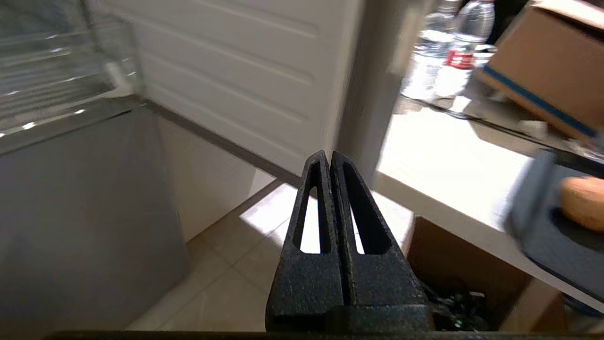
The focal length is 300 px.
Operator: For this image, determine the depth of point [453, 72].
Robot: 0.693 meters
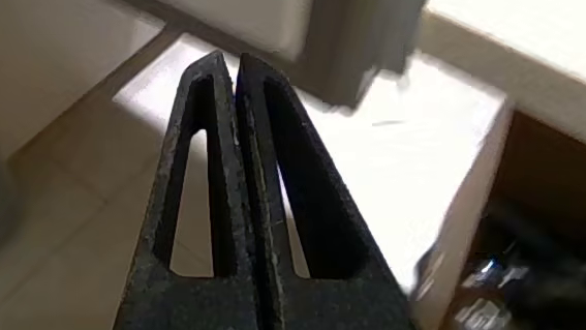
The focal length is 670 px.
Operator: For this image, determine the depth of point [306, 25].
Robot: 0.393 meters
